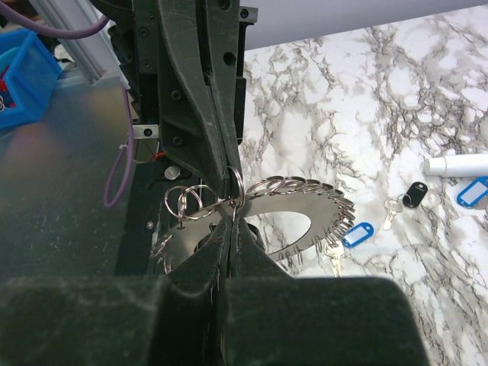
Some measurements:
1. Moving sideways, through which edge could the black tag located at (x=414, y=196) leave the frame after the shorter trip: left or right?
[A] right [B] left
[A]
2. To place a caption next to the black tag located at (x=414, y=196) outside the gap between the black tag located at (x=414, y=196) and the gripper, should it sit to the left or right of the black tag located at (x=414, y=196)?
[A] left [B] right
[B]
